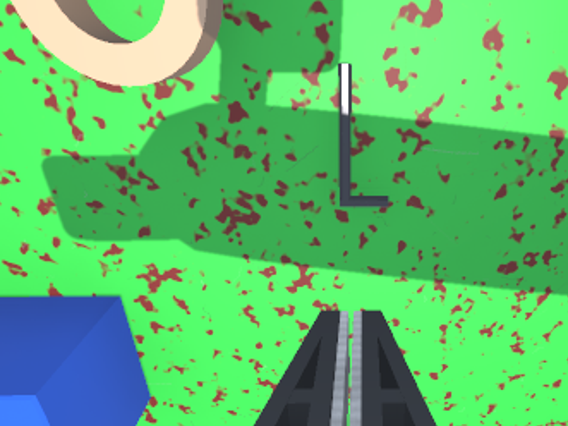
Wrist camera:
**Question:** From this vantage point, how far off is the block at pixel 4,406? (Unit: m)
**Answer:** 0.146 metres

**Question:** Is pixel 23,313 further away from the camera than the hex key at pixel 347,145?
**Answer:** yes

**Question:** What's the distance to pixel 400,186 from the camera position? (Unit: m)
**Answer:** 0.165 metres

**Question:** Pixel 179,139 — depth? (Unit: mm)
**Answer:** 172 millimetres

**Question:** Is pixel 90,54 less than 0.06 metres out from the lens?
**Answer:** no

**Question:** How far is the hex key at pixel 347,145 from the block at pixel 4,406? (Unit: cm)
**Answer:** 14.2 centimetres

